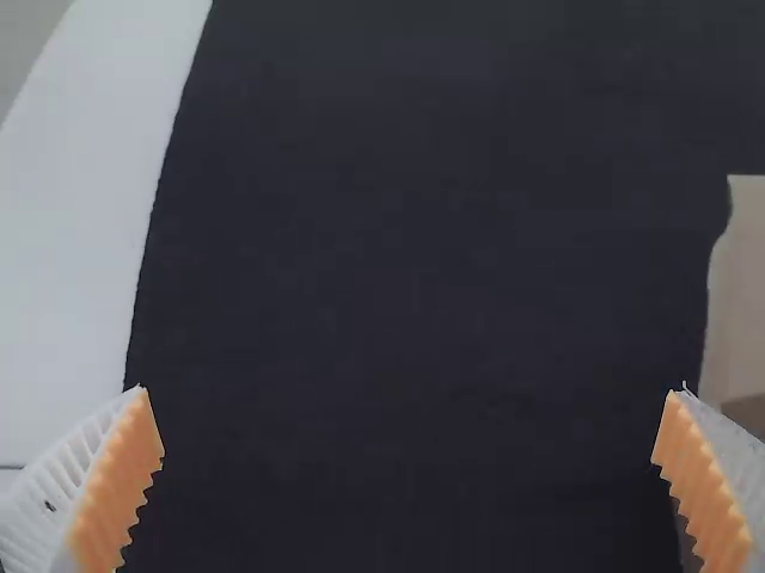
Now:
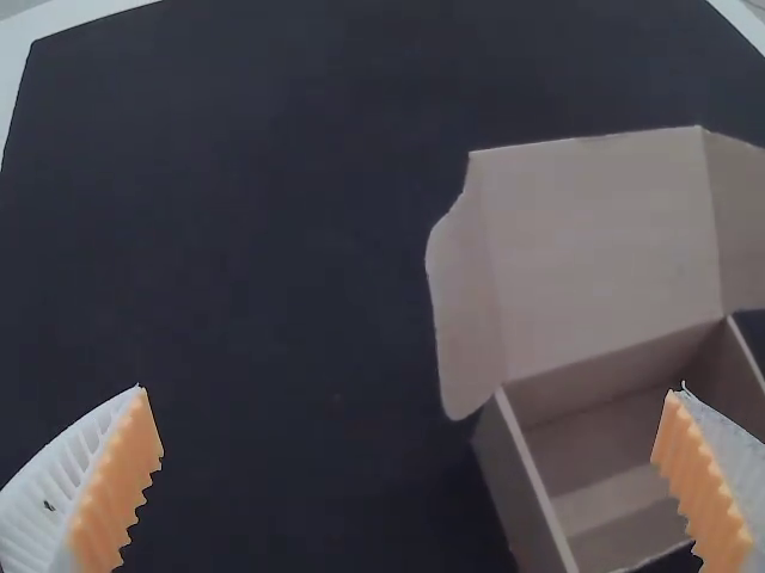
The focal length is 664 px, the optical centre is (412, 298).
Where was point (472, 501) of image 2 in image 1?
[655, 512]
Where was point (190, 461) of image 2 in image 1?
[378, 438]
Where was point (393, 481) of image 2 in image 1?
[586, 484]
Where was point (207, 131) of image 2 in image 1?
[416, 100]
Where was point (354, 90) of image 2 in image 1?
[567, 83]
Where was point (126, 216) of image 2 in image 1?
[325, 174]
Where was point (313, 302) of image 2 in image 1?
[525, 292]
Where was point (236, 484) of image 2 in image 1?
[425, 468]
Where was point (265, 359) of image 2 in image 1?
[471, 343]
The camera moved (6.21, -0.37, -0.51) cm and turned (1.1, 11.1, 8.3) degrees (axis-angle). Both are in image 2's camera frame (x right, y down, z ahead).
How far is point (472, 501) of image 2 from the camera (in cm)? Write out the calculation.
In image 1: (655, 512)
Lens distortion: too large to triangulate
Depth ≈ 40.9 cm
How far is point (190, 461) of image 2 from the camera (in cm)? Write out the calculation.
In image 1: (378, 438)
Lens distortion: too large to triangulate
Depth ≈ 41.1 cm
